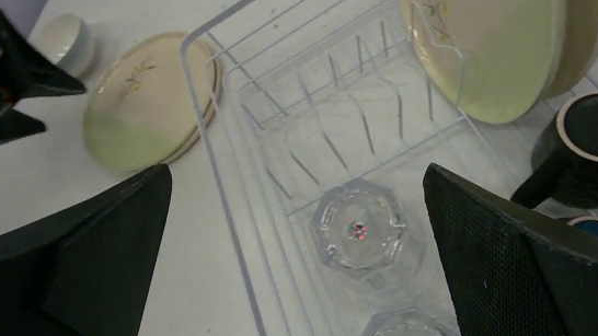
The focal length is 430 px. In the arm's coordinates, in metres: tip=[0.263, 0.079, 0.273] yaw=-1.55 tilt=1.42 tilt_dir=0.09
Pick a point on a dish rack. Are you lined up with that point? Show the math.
Dish rack: pixel (331, 104)
Going straight down, the gripper lands at: (399, 250)
Error right in the picture ~ -0.077 m
Error up in the picture ~ 0.183 m
Picture right, in the arm's axes = (cos(yaw), sin(yaw)) = (cos(-1.55), sin(-1.55)) = (0.021, -1.000)
Picture up, in the arm's axes = (-sin(yaw), cos(yaw)) = (1.000, 0.021)
Move = error right * picture right + error up * picture up = -0.077 * (0.021, -1.000) + 0.183 * (1.000, 0.021) = (0.181, 0.081) m
Goal = tip + move = (0.263, 0.079) + (0.181, 0.081) = (0.444, 0.160) m
Distance to move = sqrt(0.181**2 + 0.081**2) = 0.198 m
Lined up (within 0.02 m)? 0.198 >= 0.02, so no
